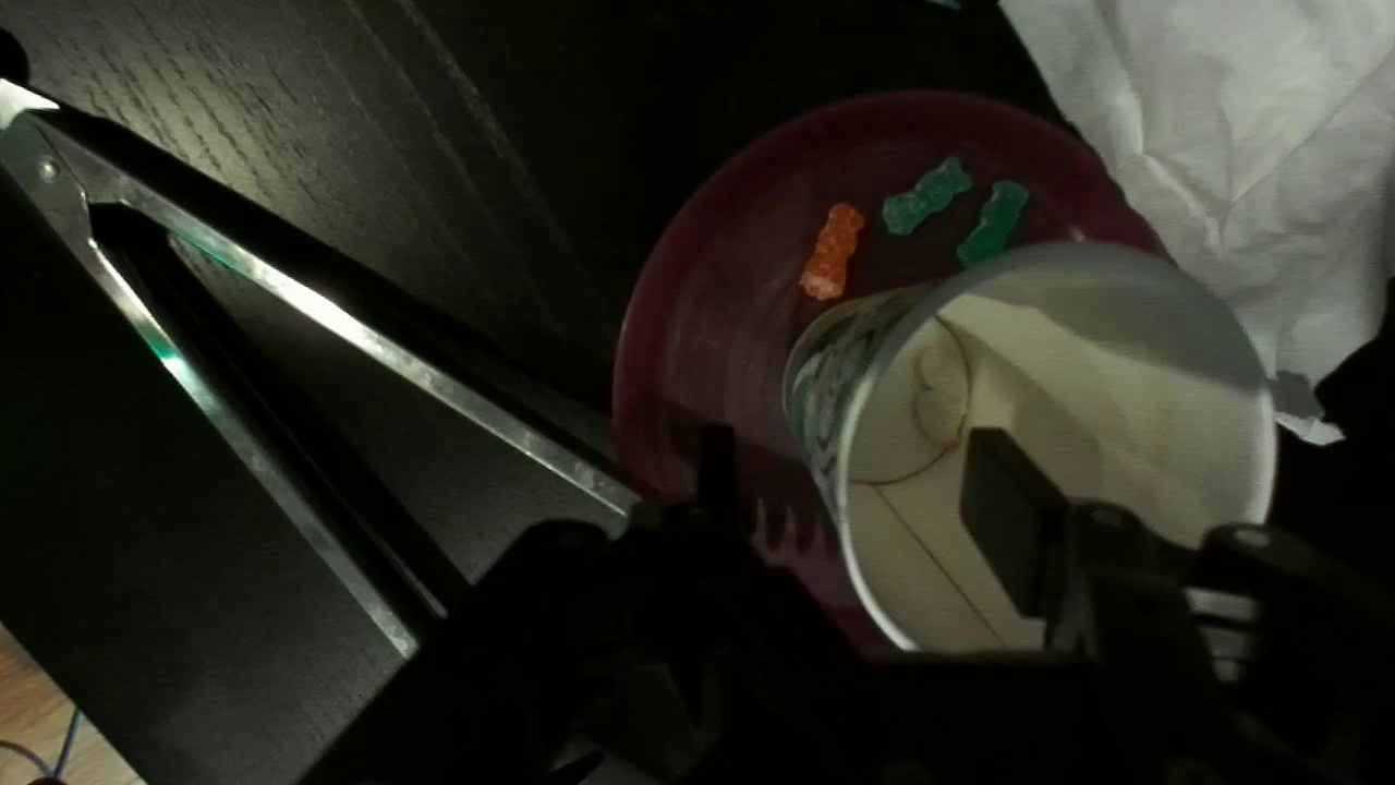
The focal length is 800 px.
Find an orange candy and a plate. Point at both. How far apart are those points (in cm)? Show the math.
Orange candy: at (832, 250), depth ≈ 24.9 cm
Plate: at (710, 315), depth ≈ 25.5 cm
Offset in the image plane ≈ 4.3 cm
Depth offset = 25.5 − 24.9 = 0.6 cm
Straight-line distance = √(offset in the image plane² + depth offset²) = √(4.3² + 0.6²) = 4.3 cm
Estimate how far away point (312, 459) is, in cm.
24.9
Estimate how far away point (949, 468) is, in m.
0.263
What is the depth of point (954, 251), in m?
0.260
